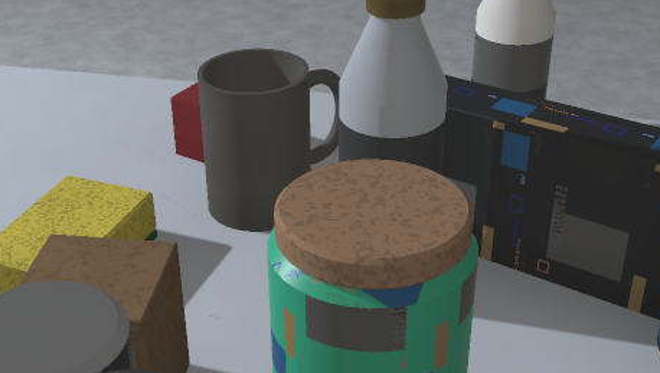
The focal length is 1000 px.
Input: Less than 30 inches from the camera: is that where the jar located at 371,324 is? True or false?
Output: true
Input: i need the depth for the mug located at 258,131
[inches]
Output: 23.9 inches
Input: How far is the spot at pixel 659,284 from me, looking through this camera? [inches]
Output: 21.8 inches
Input: Tell me the distance from the viewpoint to the spot at pixel 316,308. [inches]
Output: 15.7 inches
Input: If you stretched a string from the jar located at 371,324 straight to the mug located at 258,131, how long would it be? [inches]
Output: 9.4 inches
Input: How far apart are the spot at pixel 480,258 and the spot at pixel 562,327 in real space, point to point? [inches]
Output: 3.0 inches
Input: Estimate how far from the lens the spot at pixel 637,200 is. [inches]
Output: 21.3 inches
Input: Depth estimate for the spot at pixel 630,306, please. [inches]
Output: 22.5 inches
